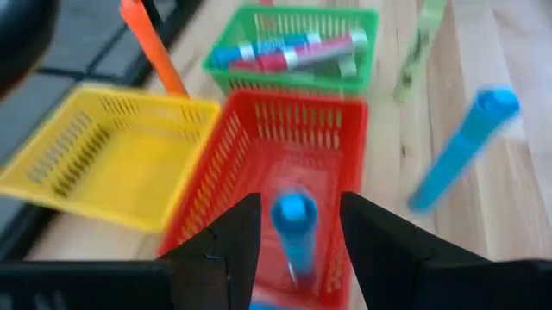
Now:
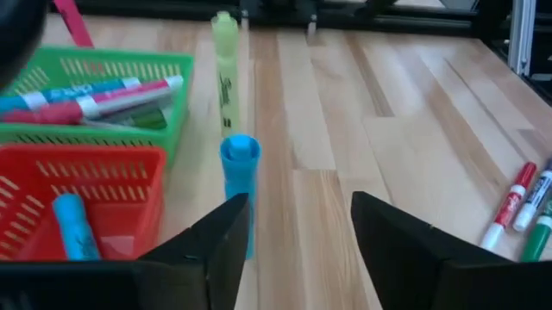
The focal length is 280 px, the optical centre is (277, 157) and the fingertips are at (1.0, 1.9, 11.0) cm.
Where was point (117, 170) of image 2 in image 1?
[316, 117]
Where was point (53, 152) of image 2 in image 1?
[270, 98]
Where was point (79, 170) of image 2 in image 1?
[285, 114]
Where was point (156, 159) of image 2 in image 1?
[359, 111]
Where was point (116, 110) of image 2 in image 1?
[312, 62]
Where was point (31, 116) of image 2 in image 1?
[247, 65]
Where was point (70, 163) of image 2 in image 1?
[280, 107]
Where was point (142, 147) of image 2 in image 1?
[345, 98]
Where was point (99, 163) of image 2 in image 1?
[303, 109]
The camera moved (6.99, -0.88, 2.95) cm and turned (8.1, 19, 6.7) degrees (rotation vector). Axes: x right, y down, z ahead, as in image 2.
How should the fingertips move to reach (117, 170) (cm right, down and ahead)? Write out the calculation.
In image 1: (316, 117)
Lens distortion: small
Without the rotation = (316, 117) rotated by (-8.1, -19, -6.7) degrees = (220, 158)
Parallax in x = 220 - 117 = 103 px
Pixels from centre = 220 - 277 = -57 px
Depth = (focal length · move right - pixels from centre · move ahead) / parallax = (280 · 6.99 - (-57) · 2.95) / 103 = (1957.2 - (-168.15)) / 103 = 2125.35 / 103 = 20.6 cm
Right of the camera = (x - centre x) · depth / focal length = (117 - 277) · 20.6 / 280 = -11.8 cm
Down from the camera = (y - centre y) · depth / focal length = (170 - 157) · 20.6 / 280 = 1.0 cm
Offset = (right, down, depth) - fingertips = (-11.8, 1.0, 20.6) - (1.0, 1.9, 11.0) = (-12.8, -0.9, 9.6) cm
Between the fingers? no
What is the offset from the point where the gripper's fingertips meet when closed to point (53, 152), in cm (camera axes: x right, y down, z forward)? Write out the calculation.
In image 1: (270, 98)
Lens distortion: small
Without the rotation = (270, 98) rotated by (-8.1, -19, -6.7) degrees = (169, 143)
Parallax in x = 169 - 53 = 116 px
Pixels from centre = 169 - 277 = -108 px
Depth = (focal length · move right - pixels from centre · move ahead) / parallax = (280 · 6.99 - (-108) · 2.95) / 116 = (1957.2 - (-318.6)) / 116 = 2275.8 / 116 = 19.6 cm
Right of the camera ≈ -15.9 cm
Down from the camera ≈ -0.3 cm
Offset = (right, down, depth) - fingertips = (-15.9, -0.3, 19.6) - (1.0, 1.9, 11.0) = (-16.9, -2.2, 8.6) cm
Between the fingers? no
